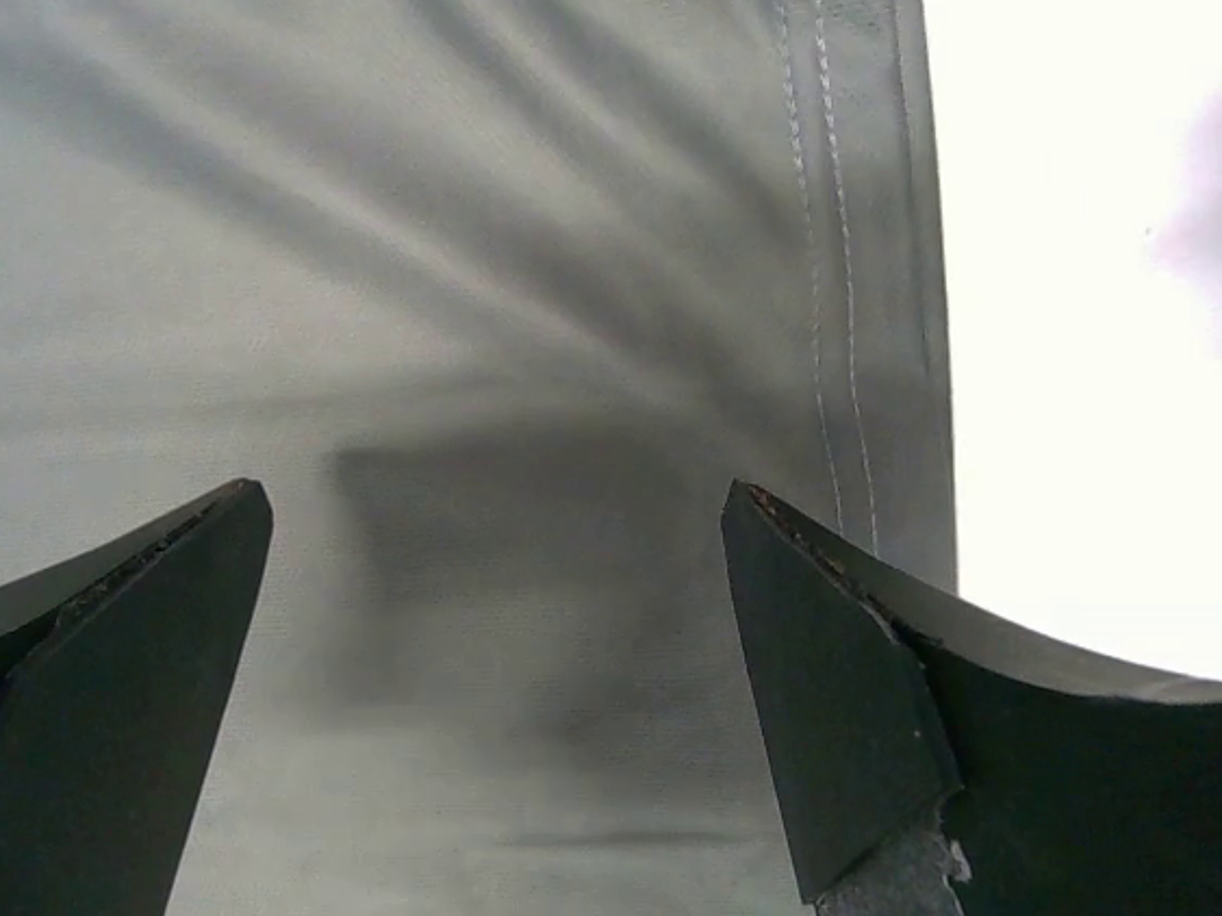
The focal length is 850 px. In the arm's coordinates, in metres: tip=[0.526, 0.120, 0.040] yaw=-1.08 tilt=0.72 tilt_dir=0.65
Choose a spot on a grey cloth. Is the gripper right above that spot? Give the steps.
Grey cloth: pixel (489, 215)
Where the gripper would land: (515, 470)
Error right in the picture ≈ -0.006 m
Error up in the picture ≈ 0.050 m
Picture right, in the arm's axes = (cos(yaw), sin(yaw)) = (cos(-1.08), sin(-1.08)) = (0.471, -0.882)
Picture up, in the arm's axes = (-sin(yaw), cos(yaw)) = (0.882, 0.471)
Move = error right * picture right + error up * picture up = -0.006 * (0.471, -0.882) + 0.050 * (0.882, 0.471) = (0.041, 0.029) m
Target = tip + move = (0.526, 0.120) + (0.041, 0.029) = (0.567, 0.149) m
Length of the move = sqrt(0.041^2 + 0.029^2) = 0.050 m
Lined up (within 0.02 m)? 0.050 >= 0.02, so no
